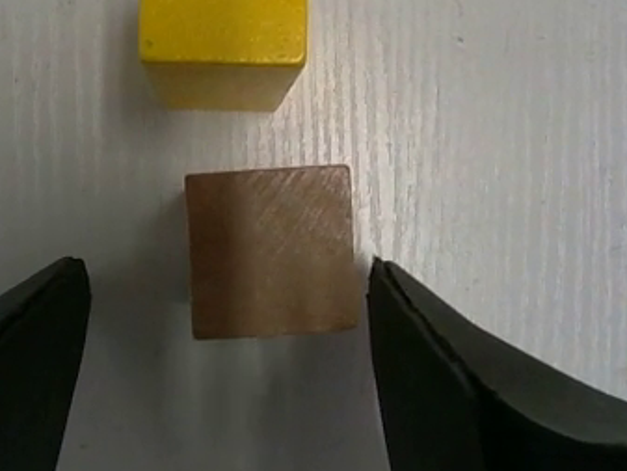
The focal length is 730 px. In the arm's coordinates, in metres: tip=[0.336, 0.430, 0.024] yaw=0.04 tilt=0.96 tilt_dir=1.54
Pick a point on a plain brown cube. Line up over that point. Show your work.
Plain brown cube: pixel (270, 231)
Where the gripper would land: (226, 278)
Error right in the image: about 0.003 m
Error up in the image: about 0.009 m
Image right, in the arm's axes = (cos(yaw), sin(yaw)) = (cos(0.04), sin(0.04)) = (0.999, 0.040)
Image up, in the arm's axes = (-sin(yaw), cos(yaw)) = (-0.040, 0.999)
Move = error right * image right + error up * image up = 0.003 * (0.999, 0.040) + 0.009 * (-0.040, 0.999) = (0.003, 0.009) m
Target = tip + move = (0.336, 0.430) + (0.003, 0.009) = (0.339, 0.439) m
Distance to move = sqrt(0.003^2 + 0.009^2) = 0.009 m
Already lined up (within 0.02 m)? 0.009 < 0.02, so yes
